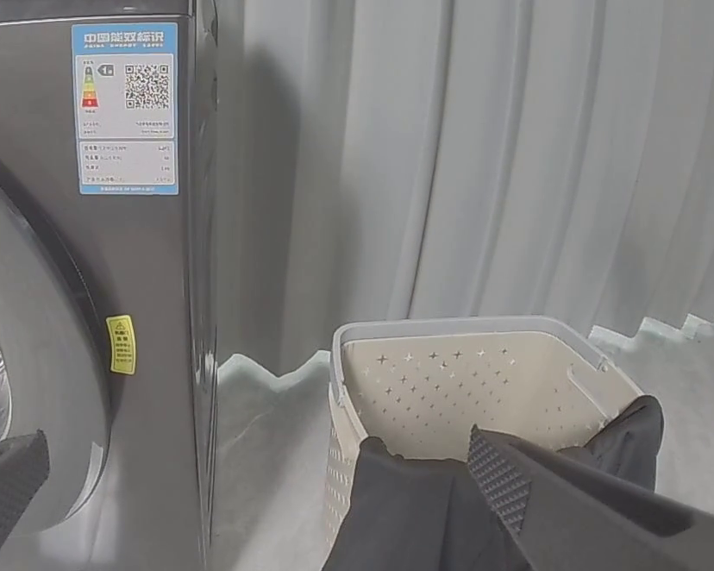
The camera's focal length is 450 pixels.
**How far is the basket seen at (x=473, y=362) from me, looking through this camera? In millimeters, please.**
About 724 mm.

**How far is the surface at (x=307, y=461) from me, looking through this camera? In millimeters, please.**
About 850 mm.

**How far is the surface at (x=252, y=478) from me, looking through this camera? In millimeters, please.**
About 793 mm.

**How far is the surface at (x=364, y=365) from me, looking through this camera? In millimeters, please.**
About 670 mm.

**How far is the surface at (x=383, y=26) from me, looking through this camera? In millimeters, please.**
About 786 mm.

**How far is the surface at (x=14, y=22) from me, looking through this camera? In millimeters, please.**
About 190 mm.

